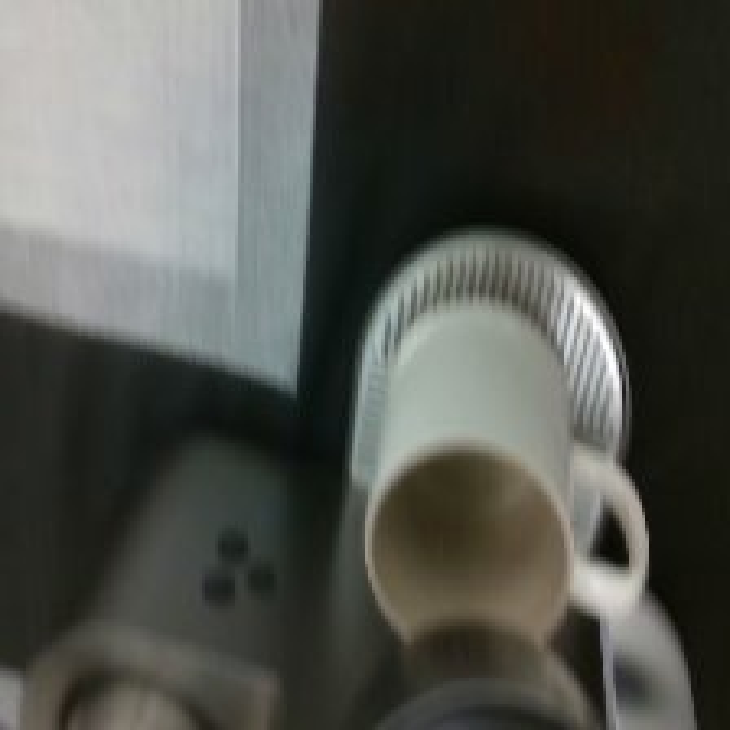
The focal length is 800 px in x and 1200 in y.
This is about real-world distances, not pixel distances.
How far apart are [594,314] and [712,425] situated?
0.094 metres

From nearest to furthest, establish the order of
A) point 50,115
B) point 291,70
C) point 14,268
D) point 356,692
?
point 356,692
point 291,70
point 50,115
point 14,268

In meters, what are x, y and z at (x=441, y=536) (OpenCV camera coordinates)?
(0.035, 0.061, 0.433)

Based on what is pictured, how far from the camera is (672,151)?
0.398 metres

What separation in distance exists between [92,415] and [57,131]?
12.6 centimetres

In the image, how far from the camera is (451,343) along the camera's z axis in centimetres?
39.9

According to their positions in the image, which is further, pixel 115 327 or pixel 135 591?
pixel 115 327

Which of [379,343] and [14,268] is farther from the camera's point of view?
[14,268]

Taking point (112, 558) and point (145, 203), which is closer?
point (112, 558)

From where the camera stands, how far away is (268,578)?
1.372 ft

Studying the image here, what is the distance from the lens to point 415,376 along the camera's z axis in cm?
39.7

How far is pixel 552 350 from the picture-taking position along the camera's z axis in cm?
40.8

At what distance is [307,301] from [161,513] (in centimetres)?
11.3

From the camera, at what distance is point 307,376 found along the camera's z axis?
478 millimetres

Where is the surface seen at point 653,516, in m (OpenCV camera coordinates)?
(0.162, 0.059, 0.473)

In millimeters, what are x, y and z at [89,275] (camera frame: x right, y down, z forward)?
(-172, -36, 483)

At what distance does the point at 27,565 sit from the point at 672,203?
0.455 m

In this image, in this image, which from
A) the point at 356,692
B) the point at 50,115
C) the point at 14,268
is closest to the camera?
the point at 356,692

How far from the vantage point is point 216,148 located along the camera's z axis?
440 millimetres

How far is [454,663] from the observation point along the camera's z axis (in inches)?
10.13

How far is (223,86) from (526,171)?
0.162m

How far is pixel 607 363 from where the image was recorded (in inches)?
16.33

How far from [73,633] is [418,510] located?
0.178 m
